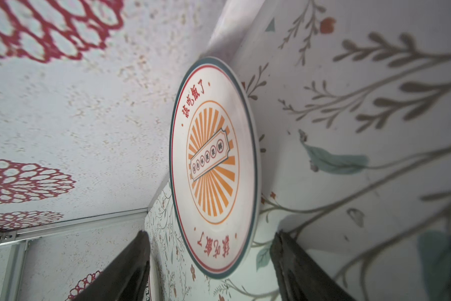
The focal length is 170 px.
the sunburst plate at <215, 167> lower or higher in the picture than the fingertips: Higher.
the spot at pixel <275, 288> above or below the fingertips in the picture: Below.
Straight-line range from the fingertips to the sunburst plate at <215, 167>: 71mm.
